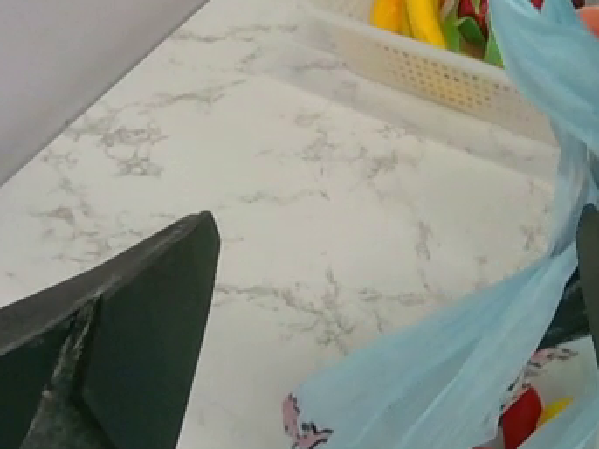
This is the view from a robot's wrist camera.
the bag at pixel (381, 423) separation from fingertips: 11.4 centimetres
